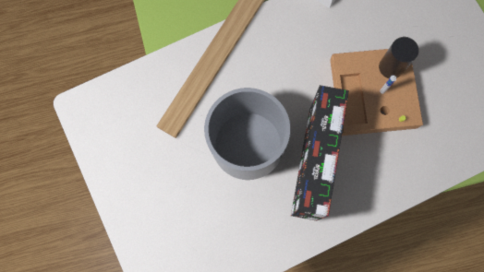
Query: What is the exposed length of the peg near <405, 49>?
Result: 55 millimeters.
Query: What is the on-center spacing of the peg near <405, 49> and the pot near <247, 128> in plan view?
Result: 221 millimeters.
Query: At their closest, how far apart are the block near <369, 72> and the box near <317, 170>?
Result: 4 millimeters.
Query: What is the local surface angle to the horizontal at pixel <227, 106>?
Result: 89°.
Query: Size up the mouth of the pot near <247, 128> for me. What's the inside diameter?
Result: 92 millimeters.
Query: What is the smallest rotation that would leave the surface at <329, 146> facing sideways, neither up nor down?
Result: 90°.
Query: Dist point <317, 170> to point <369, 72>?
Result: 187 millimeters.
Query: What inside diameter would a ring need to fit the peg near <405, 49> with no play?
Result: 34 millimeters.
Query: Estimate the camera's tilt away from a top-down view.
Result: 14°.
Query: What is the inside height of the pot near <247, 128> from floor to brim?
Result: 82 millimeters.
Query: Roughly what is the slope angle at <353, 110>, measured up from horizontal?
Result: 0°.
